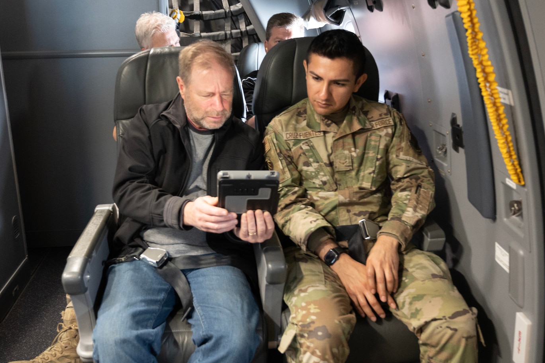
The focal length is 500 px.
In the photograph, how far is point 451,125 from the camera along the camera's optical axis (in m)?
2.11

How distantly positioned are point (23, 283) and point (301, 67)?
2.21 metres

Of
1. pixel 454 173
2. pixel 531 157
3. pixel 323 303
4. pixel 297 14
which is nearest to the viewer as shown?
pixel 531 157

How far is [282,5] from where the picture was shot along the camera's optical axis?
17.3ft

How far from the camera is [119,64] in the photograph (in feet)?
11.3

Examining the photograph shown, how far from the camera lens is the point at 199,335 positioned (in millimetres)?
1768

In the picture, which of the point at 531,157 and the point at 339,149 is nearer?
the point at 531,157

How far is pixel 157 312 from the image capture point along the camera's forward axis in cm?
184

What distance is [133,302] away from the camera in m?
1.79

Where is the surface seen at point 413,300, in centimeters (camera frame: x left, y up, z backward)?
(-52, -44, -187)

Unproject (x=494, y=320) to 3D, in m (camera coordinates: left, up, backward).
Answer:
(-0.85, -0.53, -1.93)

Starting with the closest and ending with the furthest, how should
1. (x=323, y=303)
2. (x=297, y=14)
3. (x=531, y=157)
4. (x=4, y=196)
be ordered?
(x=531, y=157) < (x=323, y=303) < (x=4, y=196) < (x=297, y=14)

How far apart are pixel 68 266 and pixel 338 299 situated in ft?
3.14

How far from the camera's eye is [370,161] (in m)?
2.25

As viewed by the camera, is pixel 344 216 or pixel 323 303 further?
pixel 344 216

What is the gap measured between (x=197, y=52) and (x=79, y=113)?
179cm

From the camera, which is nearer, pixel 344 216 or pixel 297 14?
pixel 344 216

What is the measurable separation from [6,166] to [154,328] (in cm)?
177

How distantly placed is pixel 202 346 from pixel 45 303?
1.73 meters

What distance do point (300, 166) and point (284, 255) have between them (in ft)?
1.32

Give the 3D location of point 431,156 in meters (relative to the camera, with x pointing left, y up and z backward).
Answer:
(-0.77, 0.12, -2.45)

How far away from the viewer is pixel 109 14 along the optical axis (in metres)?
3.38

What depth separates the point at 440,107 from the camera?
224 centimetres
